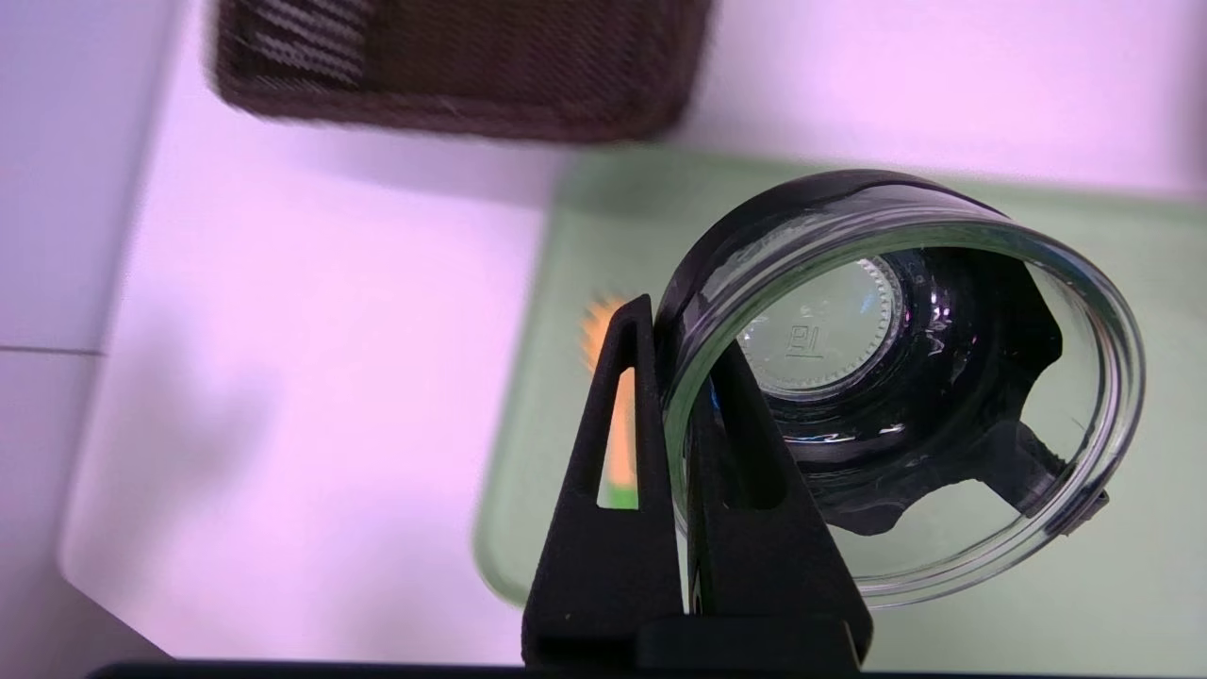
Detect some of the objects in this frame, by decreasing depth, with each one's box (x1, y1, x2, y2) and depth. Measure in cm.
brown woven basket: [214, 0, 711, 142]; 36.1 cm
green cutting board: [475, 146, 1207, 675]; 24.8 cm

